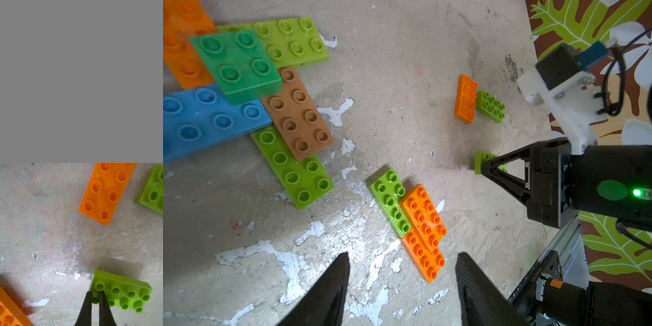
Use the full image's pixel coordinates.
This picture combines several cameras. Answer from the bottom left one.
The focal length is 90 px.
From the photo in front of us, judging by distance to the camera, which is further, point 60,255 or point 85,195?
point 60,255

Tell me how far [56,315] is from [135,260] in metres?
0.134

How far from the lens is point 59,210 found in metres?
0.099

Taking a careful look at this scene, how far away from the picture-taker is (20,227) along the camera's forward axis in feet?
0.355

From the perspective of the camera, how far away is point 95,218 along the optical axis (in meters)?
0.087

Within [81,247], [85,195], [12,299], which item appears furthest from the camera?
[12,299]

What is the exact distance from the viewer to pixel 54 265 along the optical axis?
118mm

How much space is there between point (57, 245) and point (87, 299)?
61mm

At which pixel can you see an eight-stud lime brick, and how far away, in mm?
(120, 295), 92 mm

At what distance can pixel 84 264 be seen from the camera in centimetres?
11.4

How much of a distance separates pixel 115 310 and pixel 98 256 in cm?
8.7

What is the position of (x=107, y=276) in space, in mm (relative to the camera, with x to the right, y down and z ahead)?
(27, 30, 91)

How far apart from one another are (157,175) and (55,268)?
0.136m

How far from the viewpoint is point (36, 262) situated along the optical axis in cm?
11.9

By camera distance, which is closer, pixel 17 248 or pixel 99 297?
pixel 99 297

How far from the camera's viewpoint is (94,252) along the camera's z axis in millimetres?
107

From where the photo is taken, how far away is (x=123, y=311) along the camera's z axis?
0.130 meters

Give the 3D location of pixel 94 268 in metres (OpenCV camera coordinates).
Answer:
(0.017, 0.028, 0.114)
